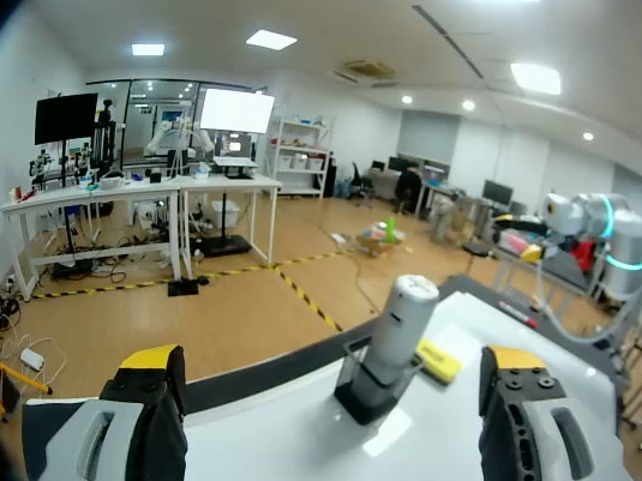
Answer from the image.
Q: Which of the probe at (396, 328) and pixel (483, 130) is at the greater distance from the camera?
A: pixel (483, 130)
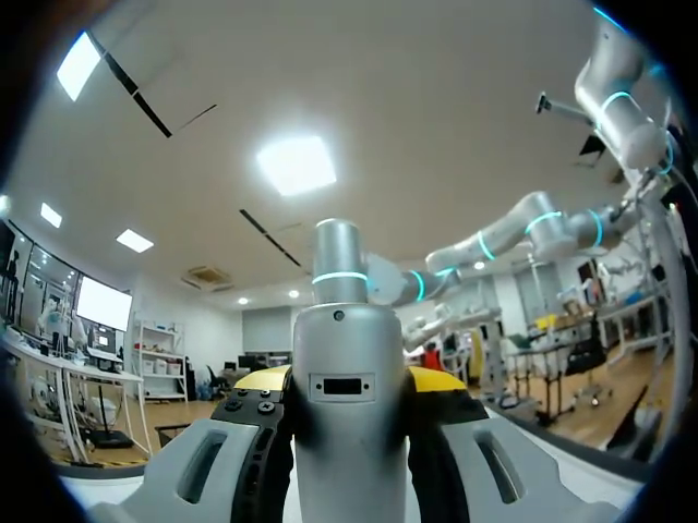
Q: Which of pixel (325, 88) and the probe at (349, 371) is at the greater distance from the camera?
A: pixel (325, 88)
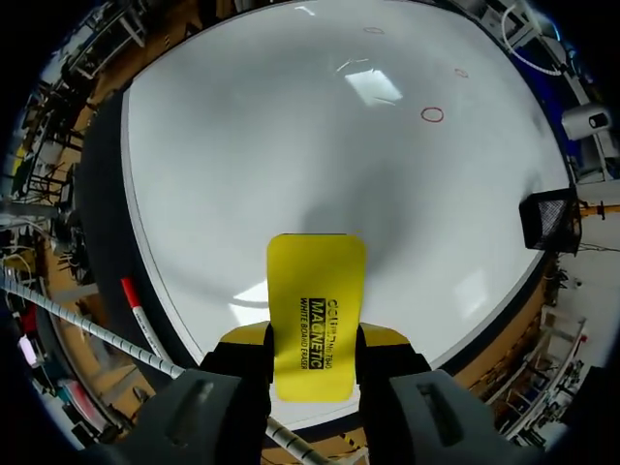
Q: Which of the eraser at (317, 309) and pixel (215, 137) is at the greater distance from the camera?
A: pixel (215, 137)
